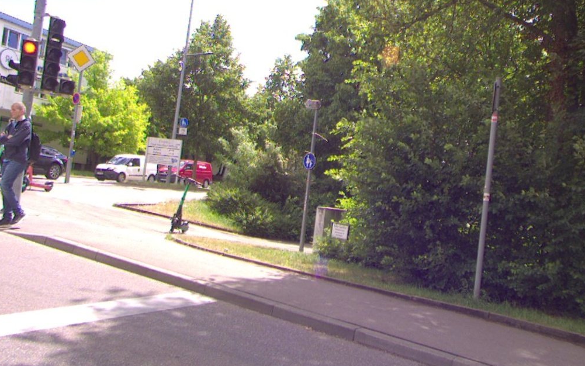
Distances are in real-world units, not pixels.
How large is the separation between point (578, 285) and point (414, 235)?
2418 mm

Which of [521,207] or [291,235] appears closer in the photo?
[521,207]

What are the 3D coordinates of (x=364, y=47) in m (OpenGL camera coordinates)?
(1.23, 2.22, -9.70)

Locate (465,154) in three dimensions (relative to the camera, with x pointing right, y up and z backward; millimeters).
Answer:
(2616, 423, -8534)

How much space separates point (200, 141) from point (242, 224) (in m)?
8.95

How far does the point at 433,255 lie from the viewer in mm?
8495

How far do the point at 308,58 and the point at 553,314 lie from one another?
19.4 metres

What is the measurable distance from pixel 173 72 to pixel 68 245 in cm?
2077

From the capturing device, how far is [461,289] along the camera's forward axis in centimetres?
898

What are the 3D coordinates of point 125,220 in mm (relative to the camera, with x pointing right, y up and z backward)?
(-4006, -873, -14329)

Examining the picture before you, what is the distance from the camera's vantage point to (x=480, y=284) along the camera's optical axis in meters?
7.38

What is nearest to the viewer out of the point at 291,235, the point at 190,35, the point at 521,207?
the point at 521,207

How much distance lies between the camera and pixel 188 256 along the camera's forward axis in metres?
8.78

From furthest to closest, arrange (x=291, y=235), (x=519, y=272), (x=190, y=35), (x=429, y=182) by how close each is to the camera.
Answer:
(x=190, y=35)
(x=291, y=235)
(x=429, y=182)
(x=519, y=272)

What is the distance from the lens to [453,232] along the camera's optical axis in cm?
886

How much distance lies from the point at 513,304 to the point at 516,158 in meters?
2.13

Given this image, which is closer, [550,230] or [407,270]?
[550,230]

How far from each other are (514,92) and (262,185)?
44.6 ft

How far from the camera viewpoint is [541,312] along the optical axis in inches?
321

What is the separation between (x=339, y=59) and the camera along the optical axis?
24.3 meters

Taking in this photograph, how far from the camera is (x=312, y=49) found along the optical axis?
27088 mm

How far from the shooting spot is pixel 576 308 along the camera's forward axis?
825cm

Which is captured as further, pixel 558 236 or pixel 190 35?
pixel 190 35
